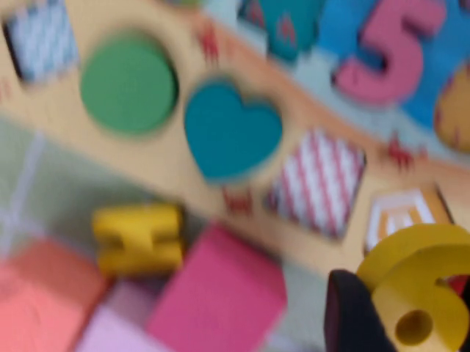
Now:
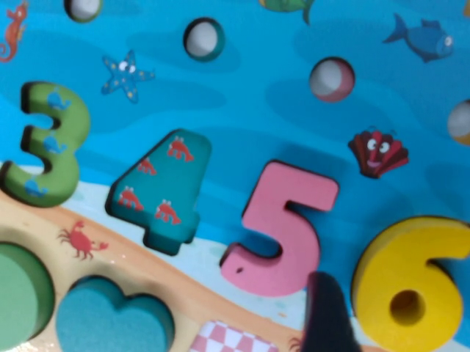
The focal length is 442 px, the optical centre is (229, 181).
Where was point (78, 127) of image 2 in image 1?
out of view
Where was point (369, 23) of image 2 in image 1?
out of view
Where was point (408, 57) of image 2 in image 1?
out of view
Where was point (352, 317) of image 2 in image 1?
[432, 137]
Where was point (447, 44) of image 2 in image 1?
out of view
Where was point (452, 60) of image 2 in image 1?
out of view
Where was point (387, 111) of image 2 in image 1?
out of view
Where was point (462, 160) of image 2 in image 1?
out of view
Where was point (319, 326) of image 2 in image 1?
on the gripper
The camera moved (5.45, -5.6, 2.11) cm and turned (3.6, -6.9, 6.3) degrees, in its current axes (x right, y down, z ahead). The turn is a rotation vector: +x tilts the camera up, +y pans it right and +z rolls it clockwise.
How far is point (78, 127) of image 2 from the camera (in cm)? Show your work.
Match in image 1: out of view, so can't triangulate
Depth ≈ 13.7 cm
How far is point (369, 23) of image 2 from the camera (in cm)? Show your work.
Match in image 1: out of view, so can't triangulate
Depth ≈ 12.0 cm
